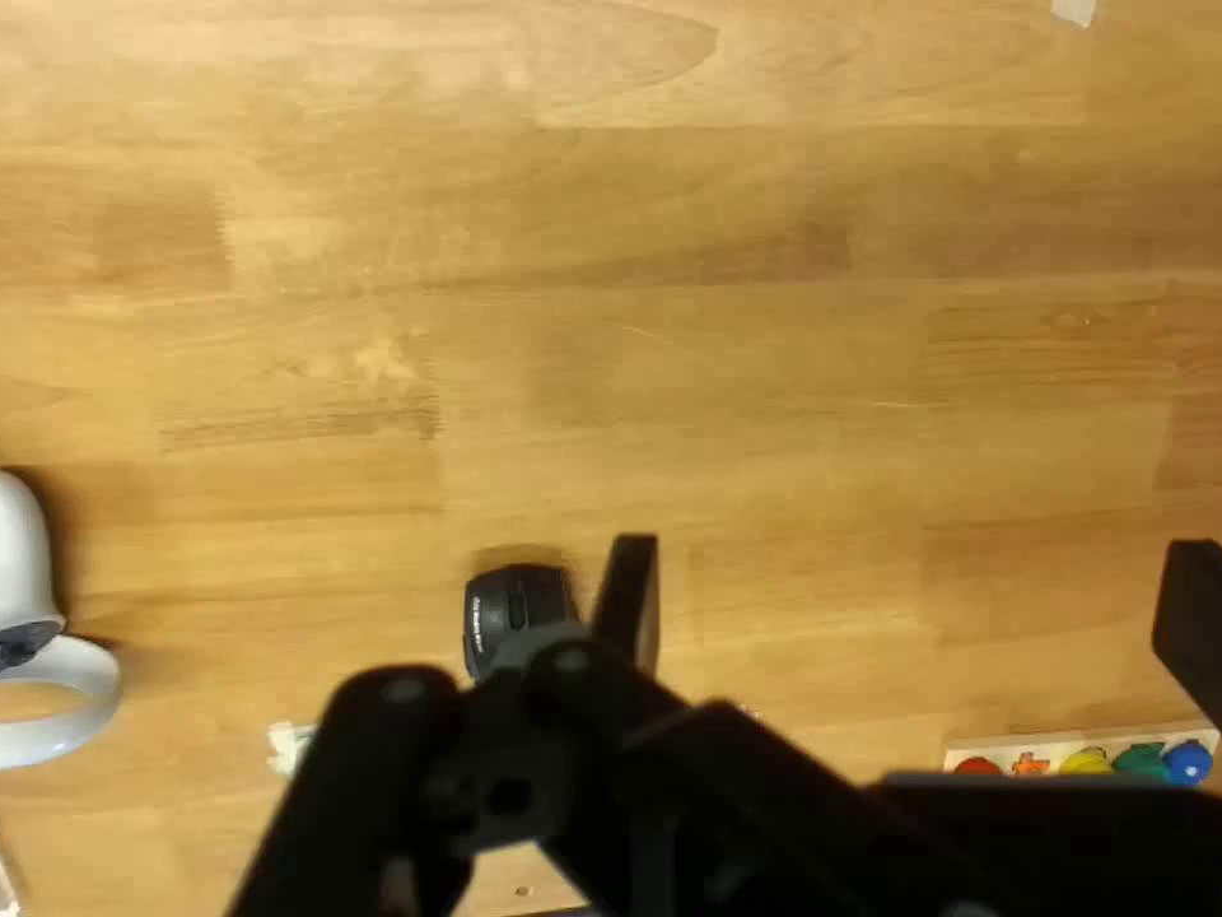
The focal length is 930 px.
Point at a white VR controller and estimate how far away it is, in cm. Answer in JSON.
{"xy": [4, 573], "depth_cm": 44.6}
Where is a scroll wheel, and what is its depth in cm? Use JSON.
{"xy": [516, 611], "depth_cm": 51.1}
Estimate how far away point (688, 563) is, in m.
0.547
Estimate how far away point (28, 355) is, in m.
0.434
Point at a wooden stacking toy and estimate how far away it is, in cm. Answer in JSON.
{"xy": [1004, 752], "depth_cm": 65.2}
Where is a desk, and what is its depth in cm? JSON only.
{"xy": [737, 382], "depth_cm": 50.0}
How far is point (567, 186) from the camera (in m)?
0.439
